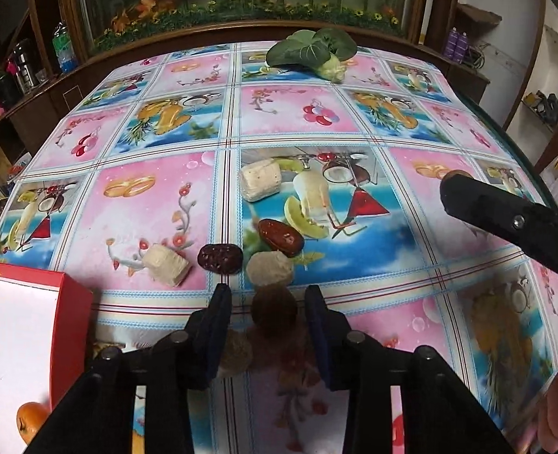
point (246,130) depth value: 227 millimeters.
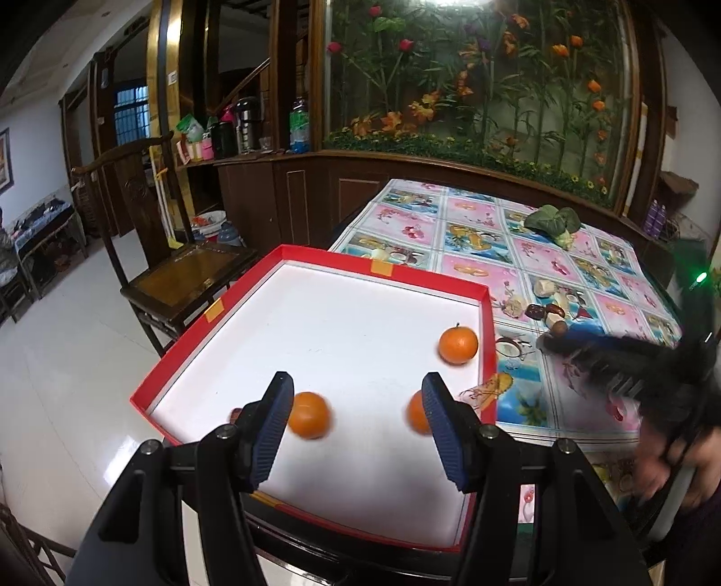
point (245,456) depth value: 67 millimeters.
